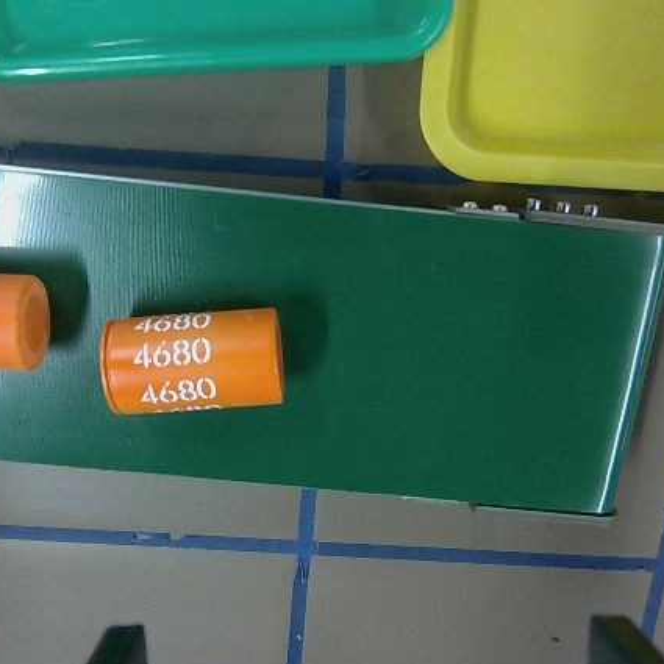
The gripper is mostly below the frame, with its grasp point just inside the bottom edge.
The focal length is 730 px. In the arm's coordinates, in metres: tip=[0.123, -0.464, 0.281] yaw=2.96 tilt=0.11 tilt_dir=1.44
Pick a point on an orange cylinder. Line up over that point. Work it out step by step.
Orange cylinder: at (189, 360)
Where the gripper would land: (330, 395)
Gap right in the picture ≈ -0.066 m
Gap up in the picture ≈ 0.026 m
Picture right, in the arm's axes = (cos(yaw), sin(yaw)) = (cos(2.96), sin(2.96)) = (-0.984, 0.181)
Picture up, in the arm's axes = (-sin(yaw), cos(yaw)) = (-0.181, -0.984)
Move = gap right · picture right + gap up · picture up = -0.066 · (-0.984, 0.181) + 0.026 · (-0.181, -0.984) = (0.060, -0.038) m
Target = tip + move = (0.123, -0.464) + (0.060, -0.038) = (0.183, -0.502) m
Distance to move = √(0.060² + (-0.038)²) = 0.071 m
Lined up to begin with (within 0.02 m)? 0.071 ≥ 0.02, so no
